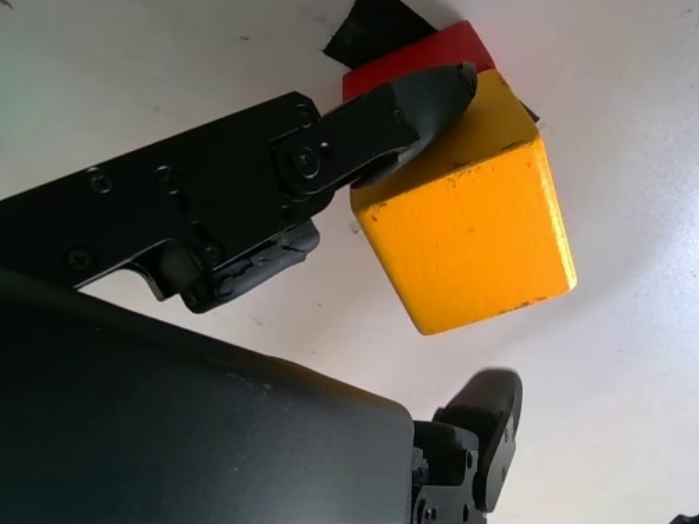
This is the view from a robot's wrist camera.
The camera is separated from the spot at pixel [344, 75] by 8.1 in.
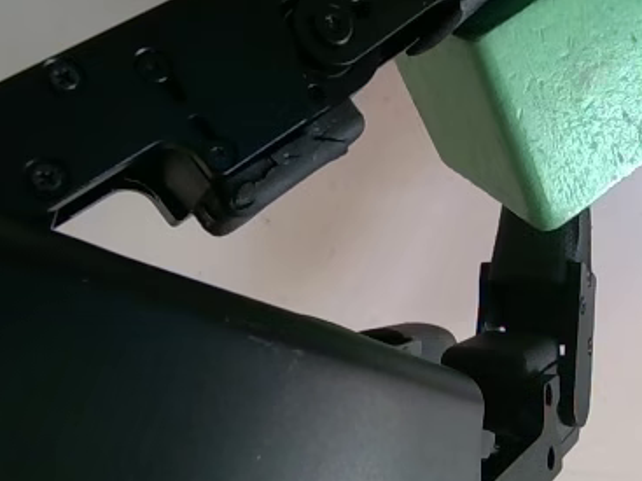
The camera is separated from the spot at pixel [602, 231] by 13.5 in.
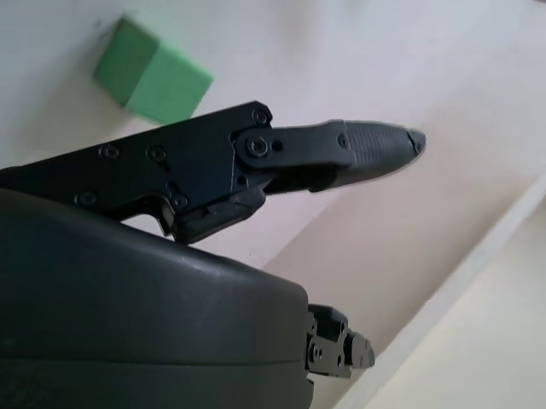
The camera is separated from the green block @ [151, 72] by 7.8 in.
